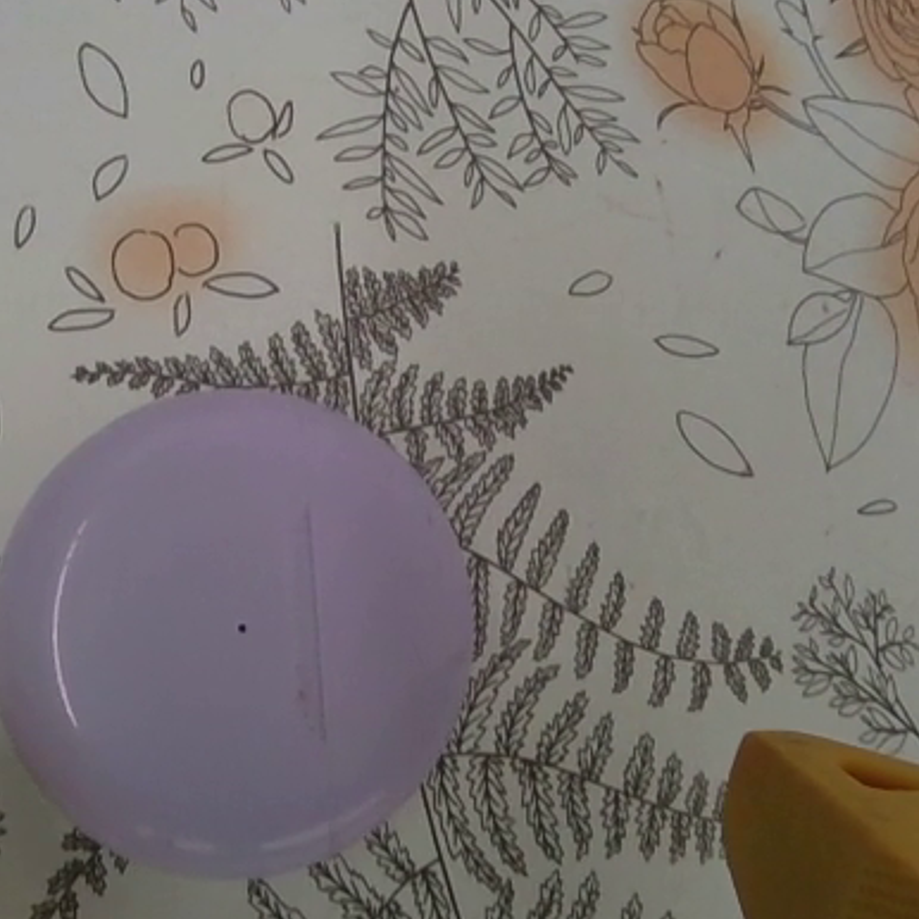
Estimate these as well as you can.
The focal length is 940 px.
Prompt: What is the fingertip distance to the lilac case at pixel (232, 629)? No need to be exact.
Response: 2 cm.

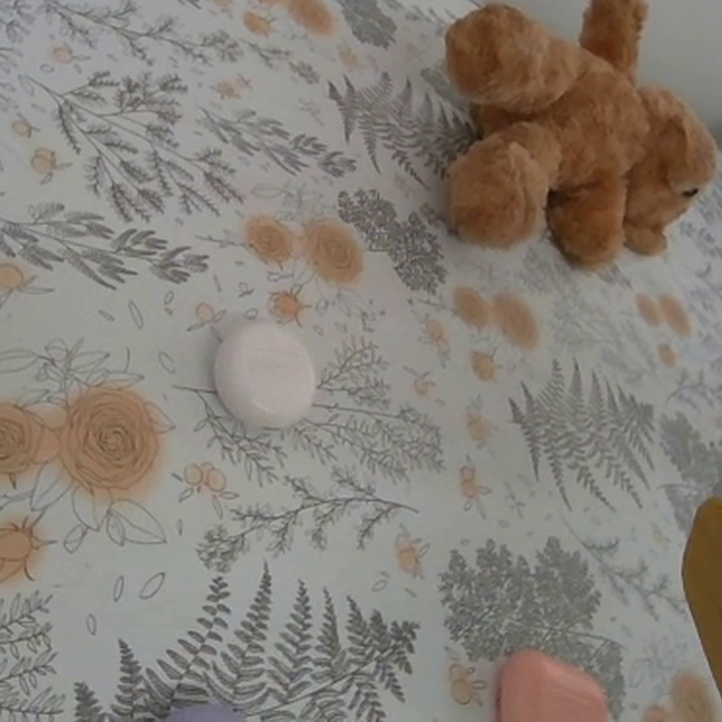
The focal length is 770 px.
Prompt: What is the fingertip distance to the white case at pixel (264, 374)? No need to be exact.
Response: 24 cm.

